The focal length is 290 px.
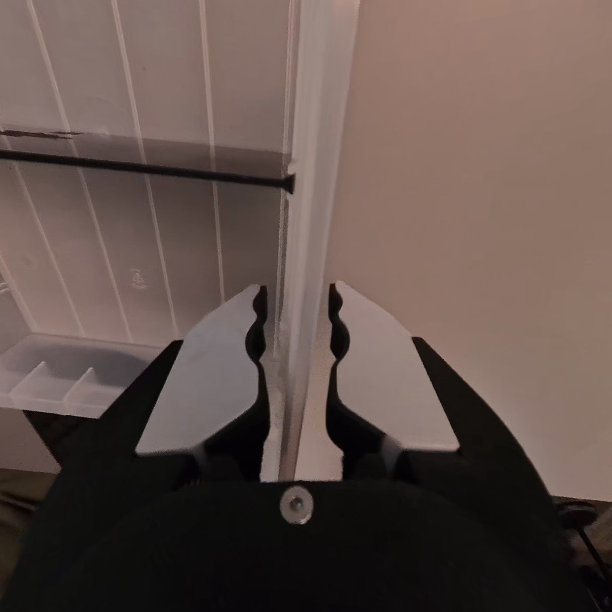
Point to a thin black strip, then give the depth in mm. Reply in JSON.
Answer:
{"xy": [126, 165], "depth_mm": 123}

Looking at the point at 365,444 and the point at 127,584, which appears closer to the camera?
the point at 127,584

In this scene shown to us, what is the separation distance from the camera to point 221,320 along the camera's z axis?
104 mm

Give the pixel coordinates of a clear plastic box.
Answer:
[303,223]

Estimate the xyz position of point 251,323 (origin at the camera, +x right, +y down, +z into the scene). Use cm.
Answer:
(-2.0, 0.6, 10.2)

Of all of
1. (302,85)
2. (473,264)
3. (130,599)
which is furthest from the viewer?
(473,264)

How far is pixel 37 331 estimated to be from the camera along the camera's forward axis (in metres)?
0.20

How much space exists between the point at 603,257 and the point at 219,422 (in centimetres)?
20.5

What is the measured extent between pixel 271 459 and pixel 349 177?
19.6 cm

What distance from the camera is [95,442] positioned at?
0.06m

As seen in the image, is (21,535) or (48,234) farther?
(21,535)

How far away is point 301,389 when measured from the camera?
0.11 metres

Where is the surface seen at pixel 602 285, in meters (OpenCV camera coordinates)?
(0.165, -0.012, 0.163)

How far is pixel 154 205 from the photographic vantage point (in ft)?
0.49

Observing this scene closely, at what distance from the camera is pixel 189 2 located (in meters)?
0.11

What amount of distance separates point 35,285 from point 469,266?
0.27 m

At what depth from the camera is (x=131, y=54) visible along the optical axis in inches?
4.67

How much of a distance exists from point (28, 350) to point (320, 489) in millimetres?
235

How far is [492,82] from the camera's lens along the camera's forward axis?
0.12 m
